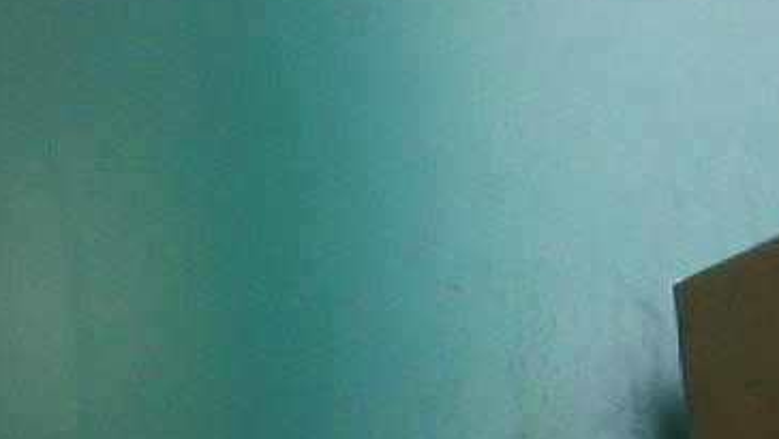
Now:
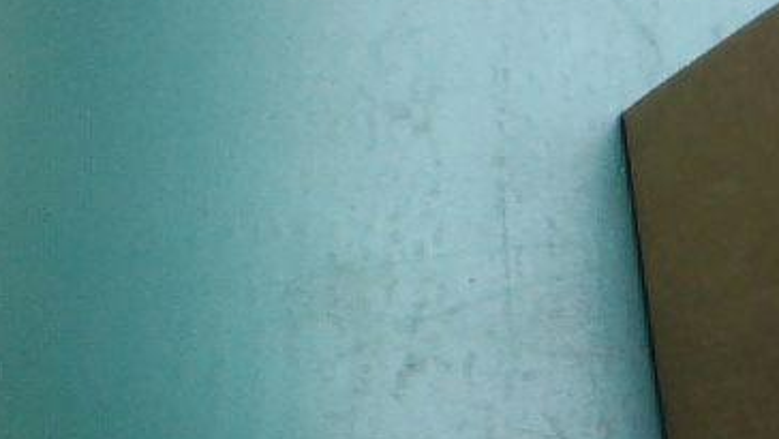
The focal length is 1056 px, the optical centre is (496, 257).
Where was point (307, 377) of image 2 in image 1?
out of view
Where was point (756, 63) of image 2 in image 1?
[703, 332]
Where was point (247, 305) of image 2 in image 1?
out of view
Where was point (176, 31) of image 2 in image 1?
[246, 361]
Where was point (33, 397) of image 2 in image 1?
out of view
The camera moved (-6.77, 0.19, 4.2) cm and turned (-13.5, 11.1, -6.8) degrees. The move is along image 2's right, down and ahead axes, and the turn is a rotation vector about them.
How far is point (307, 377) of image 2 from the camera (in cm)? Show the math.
In image 1: out of view, so can't triangulate
Estimated depth ≈ 30.6 cm
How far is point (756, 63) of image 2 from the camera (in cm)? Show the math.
In image 1: (703, 332)
Lens distortion: small
With the camera's turn undone = (703, 332) rotated by (13.5, -11.1, 6.8) degrees = (501, 94)
Disparity in x = 501 − 756 = -255 px
Pixels from centre = 501 − 496 = 5 px
Depth = (focal length × move right − pixels from centre × move ahead) / disparity = (1056 × (-6.77) − 5 × 4.2) / (-255) = (-7149.12 − 21) / (-255) = -7170.12 / (-255) = 28.1 cm
